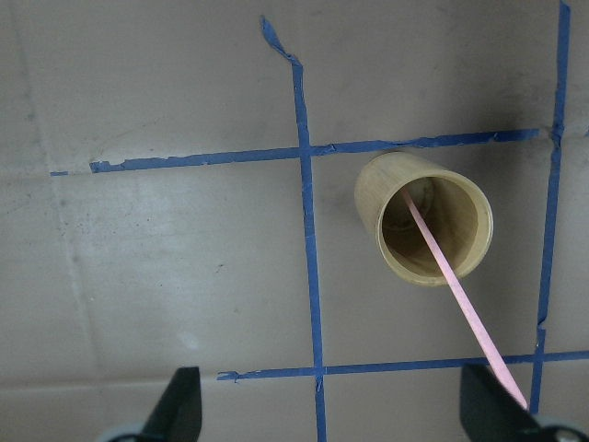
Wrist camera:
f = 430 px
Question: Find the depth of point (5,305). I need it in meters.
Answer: Approx. 0.453 meters.

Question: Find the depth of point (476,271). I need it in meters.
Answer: Approx. 0.432 meters.

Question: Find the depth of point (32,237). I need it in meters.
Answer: Approx. 0.432 meters.

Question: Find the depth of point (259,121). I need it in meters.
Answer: Approx. 0.398 meters.

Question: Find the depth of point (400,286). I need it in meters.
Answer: Approx. 0.438 meters.

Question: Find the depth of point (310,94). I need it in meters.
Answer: Approx. 0.391 meters.

